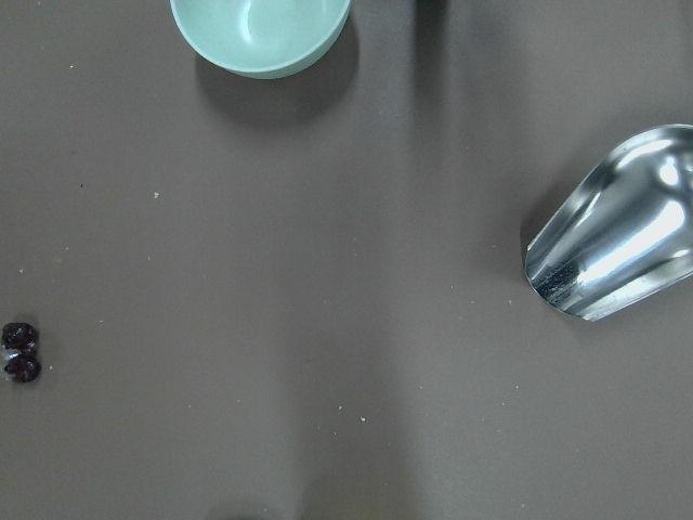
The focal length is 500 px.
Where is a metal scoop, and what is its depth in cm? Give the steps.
Pixel: (614, 246)
Endpoints: (594, 170), (655, 292)
Apparent size = √((655 − 594)² + (292 − 170)²) = 136 px
True size ≈ 9.3 cm
Depth = focal length × true size / apparent size = 500 × 9.3 / 136 = 34.2 cm
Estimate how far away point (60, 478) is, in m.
0.418
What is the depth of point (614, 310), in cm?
34.5
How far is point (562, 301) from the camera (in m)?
0.354
